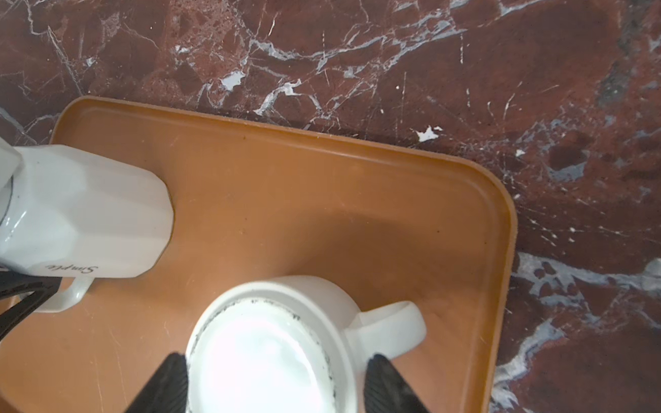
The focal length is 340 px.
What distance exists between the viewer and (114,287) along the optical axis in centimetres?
26.2

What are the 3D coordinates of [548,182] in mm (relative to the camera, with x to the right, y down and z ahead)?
(121, -15, 221)

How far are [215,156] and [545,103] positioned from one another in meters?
0.222

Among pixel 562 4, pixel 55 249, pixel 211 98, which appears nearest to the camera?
pixel 55 249

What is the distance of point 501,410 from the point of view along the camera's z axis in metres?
0.211

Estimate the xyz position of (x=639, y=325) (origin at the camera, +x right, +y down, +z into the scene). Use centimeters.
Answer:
(15.0, 5.3, 20.6)

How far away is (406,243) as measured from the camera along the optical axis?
0.228 metres

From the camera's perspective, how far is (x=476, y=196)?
0.223 m

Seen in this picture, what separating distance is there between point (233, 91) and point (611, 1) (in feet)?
0.820

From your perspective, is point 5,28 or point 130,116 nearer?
point 130,116

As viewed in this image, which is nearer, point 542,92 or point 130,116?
point 542,92

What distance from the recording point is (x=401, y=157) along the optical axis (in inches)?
9.11

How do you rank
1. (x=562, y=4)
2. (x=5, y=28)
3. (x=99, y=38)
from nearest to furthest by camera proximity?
(x=562, y=4) → (x=99, y=38) → (x=5, y=28)

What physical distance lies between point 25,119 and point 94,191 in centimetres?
23.4

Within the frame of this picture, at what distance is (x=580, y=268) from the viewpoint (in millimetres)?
213

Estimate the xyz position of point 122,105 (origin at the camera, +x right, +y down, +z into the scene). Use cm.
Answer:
(-18.7, -8.5, 27.5)

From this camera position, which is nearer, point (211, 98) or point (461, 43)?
point (461, 43)

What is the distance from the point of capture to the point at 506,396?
21.1 centimetres

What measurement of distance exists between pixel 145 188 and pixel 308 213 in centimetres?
12.2

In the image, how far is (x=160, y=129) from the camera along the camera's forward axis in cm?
27.4

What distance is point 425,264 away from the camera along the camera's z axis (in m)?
0.224

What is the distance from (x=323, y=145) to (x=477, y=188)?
0.098 m

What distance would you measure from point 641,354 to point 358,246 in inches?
5.59
